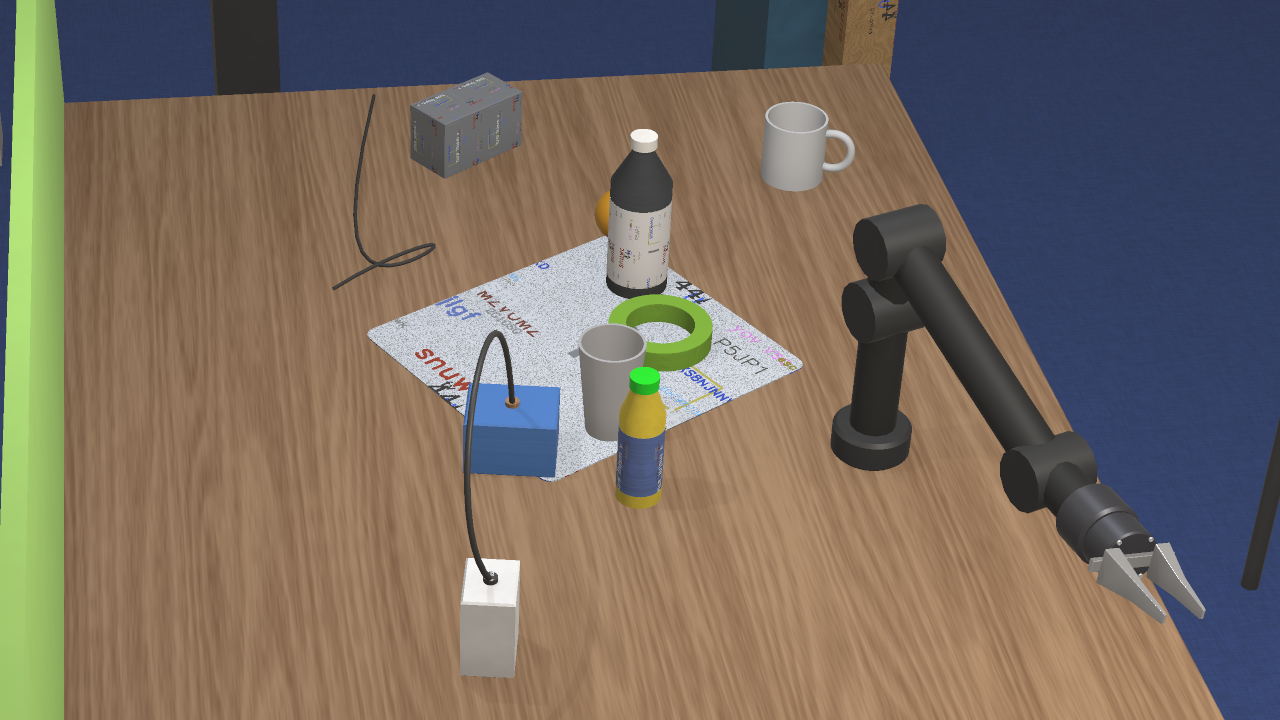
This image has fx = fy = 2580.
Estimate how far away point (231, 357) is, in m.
2.79
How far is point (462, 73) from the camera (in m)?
5.24
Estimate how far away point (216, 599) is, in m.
2.47
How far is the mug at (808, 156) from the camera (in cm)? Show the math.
True span ≈ 10.7 cm
Edges: (808, 104), (808, 189)
Span in pixels = 189 − 104 = 85 px
Depth = focal length × true span / span in pixels = 2580 × 10.7 / 85 = 324.8 cm
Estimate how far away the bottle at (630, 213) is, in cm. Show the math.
True span ≈ 6.9 cm
Edges: (609, 212), (670, 215)
Span in pixels = √((670 − 609)² + (215 − 212)²) = 61 px
Depth = focal length × true span / span in pixels = 2580 × 6.9 / 61 = 291.8 cm
